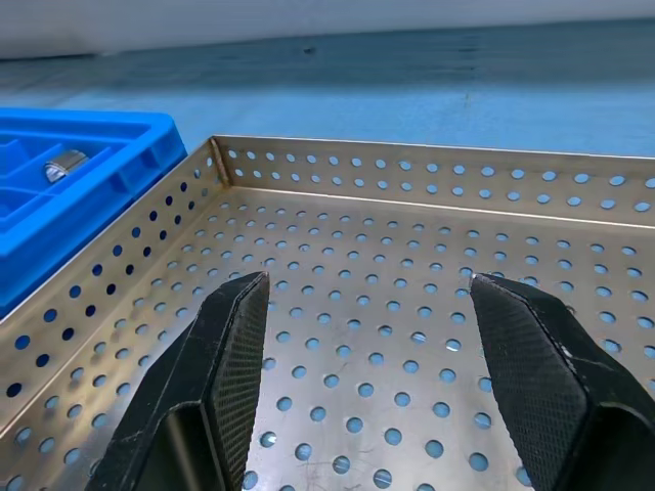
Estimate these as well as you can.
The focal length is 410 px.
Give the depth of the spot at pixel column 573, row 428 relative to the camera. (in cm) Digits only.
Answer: 6.1
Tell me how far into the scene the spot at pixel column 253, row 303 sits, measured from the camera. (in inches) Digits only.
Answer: 3.4
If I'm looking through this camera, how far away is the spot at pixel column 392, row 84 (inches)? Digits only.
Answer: 14.8
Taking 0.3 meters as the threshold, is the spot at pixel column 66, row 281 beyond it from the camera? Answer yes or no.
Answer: No
